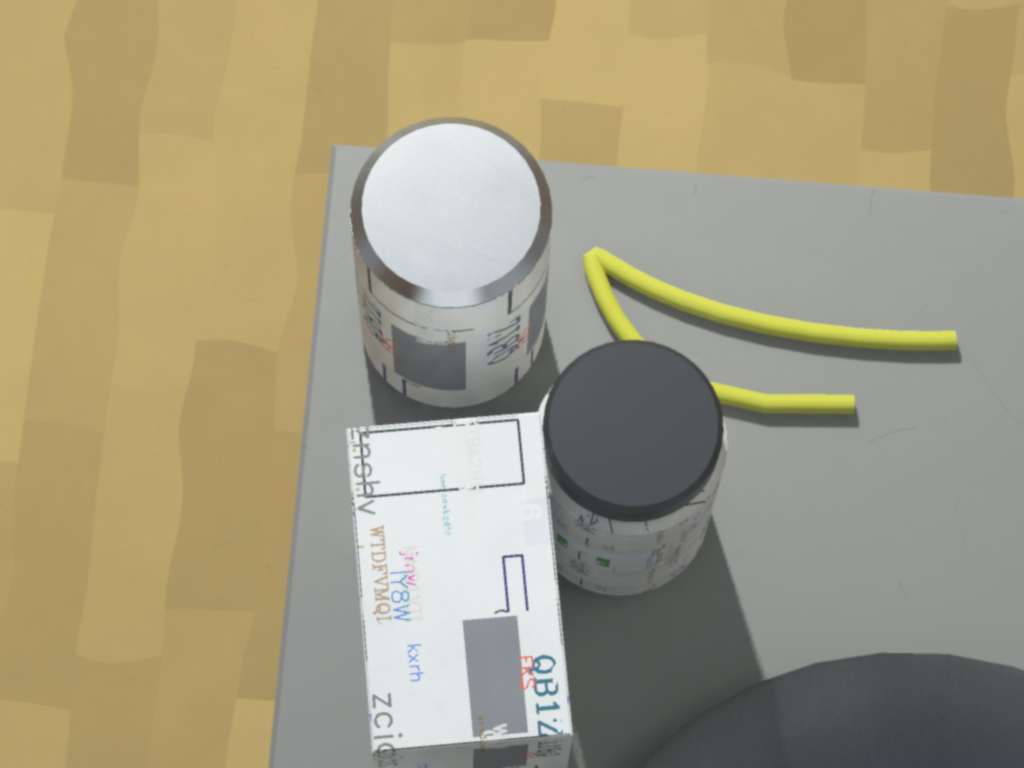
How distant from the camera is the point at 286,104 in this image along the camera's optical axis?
2047mm

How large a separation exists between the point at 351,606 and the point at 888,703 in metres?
0.190

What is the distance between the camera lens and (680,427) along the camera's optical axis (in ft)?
3.419

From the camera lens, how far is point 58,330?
78.80 inches

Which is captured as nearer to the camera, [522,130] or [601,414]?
[601,414]

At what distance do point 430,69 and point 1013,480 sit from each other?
37.78 inches

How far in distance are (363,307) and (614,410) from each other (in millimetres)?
111

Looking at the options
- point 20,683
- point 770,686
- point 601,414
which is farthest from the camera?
point 20,683

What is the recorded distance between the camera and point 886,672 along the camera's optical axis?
1116mm

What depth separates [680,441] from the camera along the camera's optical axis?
1.041 metres

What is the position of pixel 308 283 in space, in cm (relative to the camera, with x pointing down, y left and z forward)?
(-6.2, 12.6, 201.3)

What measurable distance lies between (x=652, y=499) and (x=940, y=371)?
0.575 feet

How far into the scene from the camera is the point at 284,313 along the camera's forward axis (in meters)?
2.007

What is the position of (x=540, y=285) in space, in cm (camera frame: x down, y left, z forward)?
(-3.3, -1.0, 108.2)

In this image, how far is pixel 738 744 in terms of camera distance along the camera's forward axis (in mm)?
1110

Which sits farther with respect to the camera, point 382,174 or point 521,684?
point 382,174

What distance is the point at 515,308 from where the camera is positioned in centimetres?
107.1
